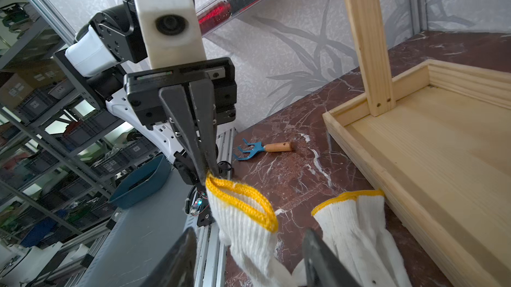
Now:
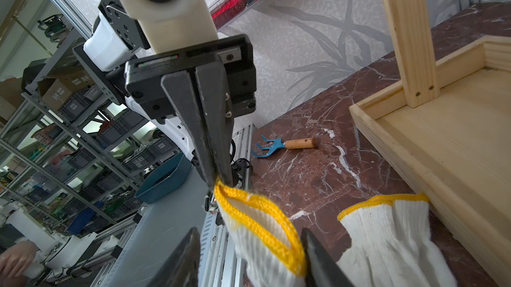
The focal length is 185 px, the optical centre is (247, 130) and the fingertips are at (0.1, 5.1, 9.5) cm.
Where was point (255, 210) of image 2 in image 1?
[239, 195]
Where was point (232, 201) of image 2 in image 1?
[221, 189]
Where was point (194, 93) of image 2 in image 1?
[188, 104]
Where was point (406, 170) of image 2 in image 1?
[367, 170]
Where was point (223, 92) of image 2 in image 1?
[211, 103]
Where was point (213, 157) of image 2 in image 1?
[204, 155]
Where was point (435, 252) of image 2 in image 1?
[389, 237]
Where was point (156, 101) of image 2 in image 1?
[150, 109]
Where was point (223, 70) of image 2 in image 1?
[211, 85]
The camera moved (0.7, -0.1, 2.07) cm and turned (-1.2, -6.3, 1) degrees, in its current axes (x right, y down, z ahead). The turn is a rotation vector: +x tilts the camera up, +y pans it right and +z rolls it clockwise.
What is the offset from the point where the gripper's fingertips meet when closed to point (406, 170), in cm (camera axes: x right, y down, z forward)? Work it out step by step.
Same point in image 1: (367, 170)
Lens distortion: small
Without the rotation = (367, 170) rotated by (1.2, 6.3, -1) degrees = (398, 167)
Shift in x = 398 - 406 = -8 px, too small to triangulate
Depth: about 24.6 cm
Right of the camera: about 21.2 cm
Down from the camera: about 5.0 cm
From the fingertips = (right, down, depth) - fingertips = (21.2, 5.0, 24.6) - (0.1, 5.1, 9.5) = (21.1, -0.1, 15.1) cm
Between the fingers? no
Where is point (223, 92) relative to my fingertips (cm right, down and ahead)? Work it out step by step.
Same point in image 1: (211, 103)
Lens distortion: small
Without the rotation = (211, 103) rotated by (1.2, 6.3, -1) degrees = (231, 100)
Shift in x = 231 - 223 = 8 px, too small to triangulate
Depth: about 12.9 cm
Right of the camera: about -1.7 cm
Down from the camera: about -2.5 cm
From the fingertips = (right, down, depth) - fingertips = (-1.7, -2.5, 12.9) - (0.1, 5.1, 9.5) = (-1.8, -7.6, 3.4) cm
Between the fingers? no
